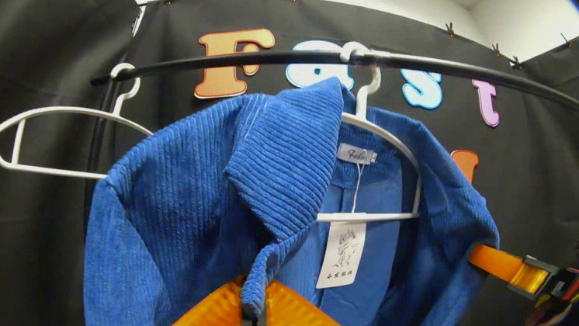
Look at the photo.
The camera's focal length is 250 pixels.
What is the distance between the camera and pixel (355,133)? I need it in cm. 22.8 centimetres
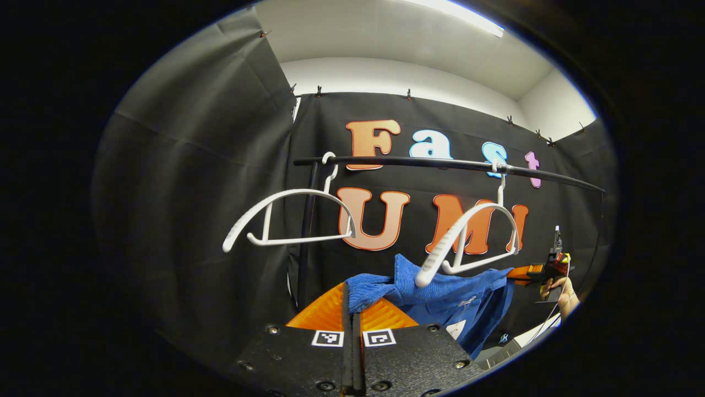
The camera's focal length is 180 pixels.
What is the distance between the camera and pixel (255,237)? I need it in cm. 61.3 centimetres
